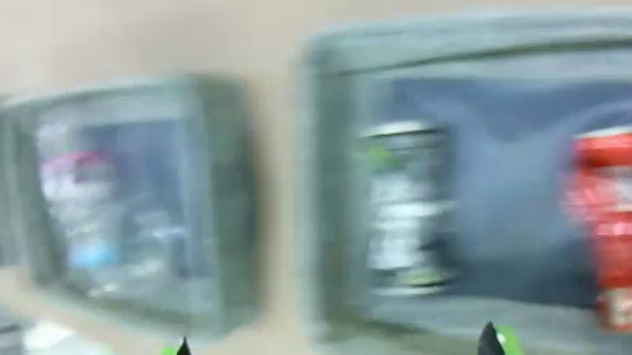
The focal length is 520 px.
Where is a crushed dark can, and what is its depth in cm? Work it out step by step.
Position in the image: (410, 207)
Edges: (407, 121), (413, 294)
Size in pixels = √((413 − 407)² + (294 − 121)²) = 173 px
Physical size ≈ 12.7 cm
Depth = focal length × physical size / size in pixels = 520 × 12.7 / 173 = 38.2 cm
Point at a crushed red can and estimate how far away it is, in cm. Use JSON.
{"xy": [614, 194], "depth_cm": 29.1}
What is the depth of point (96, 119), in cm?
52.0
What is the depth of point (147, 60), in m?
0.481
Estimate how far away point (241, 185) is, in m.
0.420
